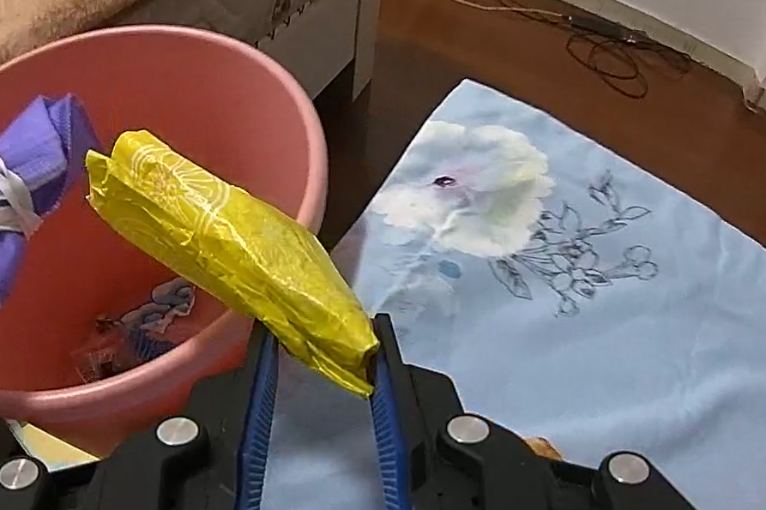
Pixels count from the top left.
<question>For the pink bucket at (207,92) to end up at the light blue floral cloth at (597,313), does it shift right or left?</question>
<answer>right</answer>
<question>Quick one: the yellow wrapper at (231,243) narrower than 1.2 centimetres? (yes/no)</question>
<answer>No.</answer>
<question>Tell me whether the yellow wrapper needs to go down or up in the image to reach the pink bucket at (207,92).</question>
<answer>up</answer>
<question>Which side of the light blue floral cloth at (597,313) is the yellow wrapper on in the image, left or right?</question>
<answer>left</answer>
<question>Along the camera's depth axis, is the light blue floral cloth at (597,313) farther or closer than the yellow wrapper?</question>
<answer>farther</answer>
<question>To be at the pink bucket at (207,92), must the yellow wrapper go farther from the camera or closer to it?</question>
<answer>farther</answer>
<question>In the image, to move the light blue floral cloth at (597,313) to the pink bucket at (207,92), is the direction down or up?</question>
<answer>up</answer>
